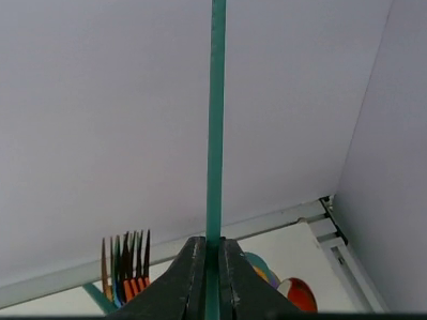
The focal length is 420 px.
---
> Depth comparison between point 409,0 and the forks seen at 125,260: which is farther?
Point 409,0 is further.
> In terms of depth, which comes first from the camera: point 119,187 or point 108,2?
Going with point 108,2.
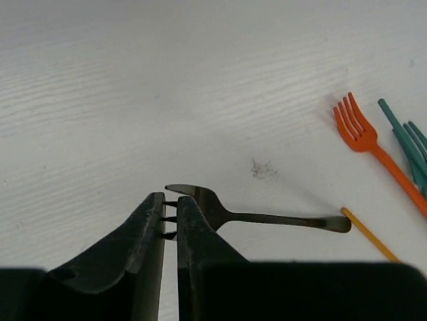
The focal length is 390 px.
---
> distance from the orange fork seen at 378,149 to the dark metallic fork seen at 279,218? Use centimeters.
8.9 cm
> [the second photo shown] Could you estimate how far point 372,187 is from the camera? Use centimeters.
Maybe 29.9 cm.
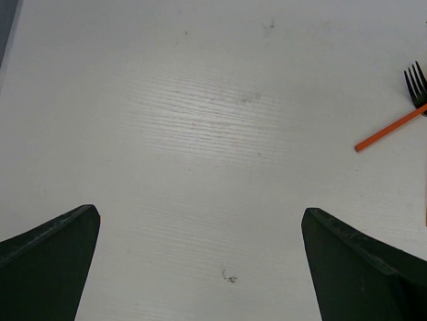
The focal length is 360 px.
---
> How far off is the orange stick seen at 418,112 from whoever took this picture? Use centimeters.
Roughly 36.7 cm.
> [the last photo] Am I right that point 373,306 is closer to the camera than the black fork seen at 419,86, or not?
yes
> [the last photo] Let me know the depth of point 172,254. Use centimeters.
Roughly 35.9 cm.
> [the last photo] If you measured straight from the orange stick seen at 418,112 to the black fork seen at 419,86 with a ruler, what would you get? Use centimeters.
~3.0 cm
